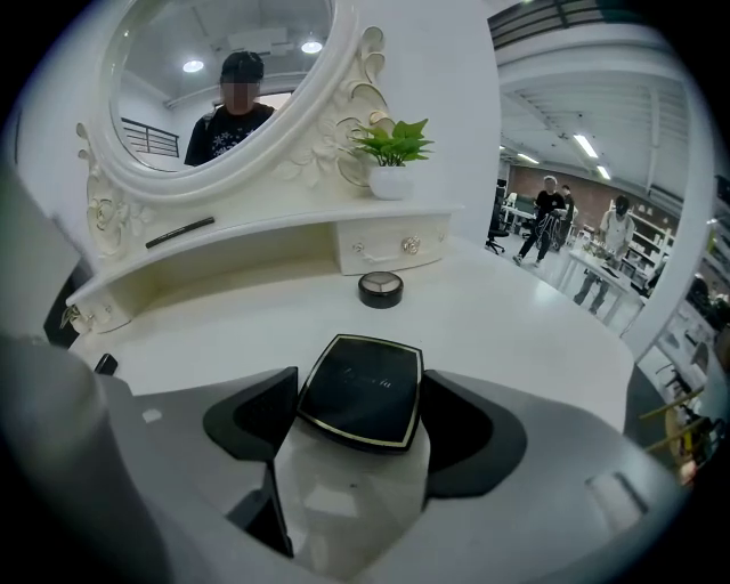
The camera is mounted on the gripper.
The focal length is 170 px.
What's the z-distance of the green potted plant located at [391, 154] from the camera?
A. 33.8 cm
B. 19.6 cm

B

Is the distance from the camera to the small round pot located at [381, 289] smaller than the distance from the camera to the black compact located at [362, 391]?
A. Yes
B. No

B

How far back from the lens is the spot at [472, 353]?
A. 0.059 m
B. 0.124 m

B

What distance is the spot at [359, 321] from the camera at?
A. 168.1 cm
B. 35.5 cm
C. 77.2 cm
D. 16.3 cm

D

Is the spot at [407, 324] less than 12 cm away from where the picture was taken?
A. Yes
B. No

B

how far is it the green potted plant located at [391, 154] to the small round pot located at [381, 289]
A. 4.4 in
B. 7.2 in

B

